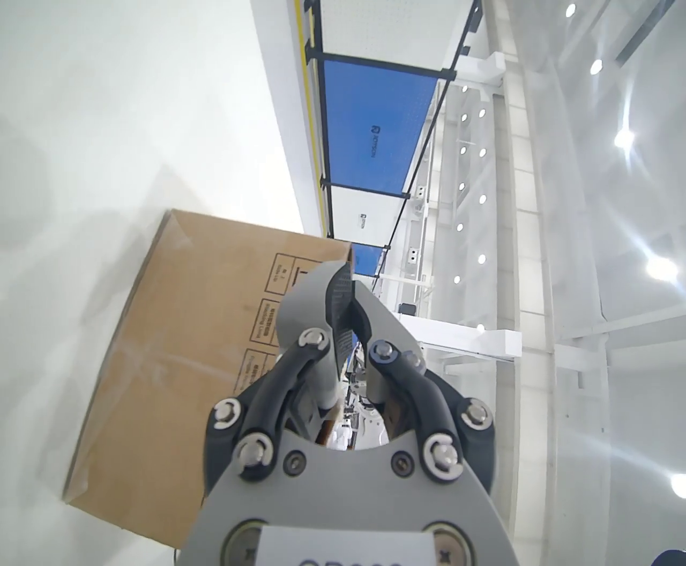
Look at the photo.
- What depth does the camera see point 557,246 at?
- 4731 millimeters or so.
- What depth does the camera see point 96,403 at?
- 178 millimeters or so.
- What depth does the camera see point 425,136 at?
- 2432 millimeters or so.
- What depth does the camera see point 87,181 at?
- 147 millimeters or so.
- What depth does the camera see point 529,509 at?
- 3971 millimeters or so.
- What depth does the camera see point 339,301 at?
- 114 millimeters or so.
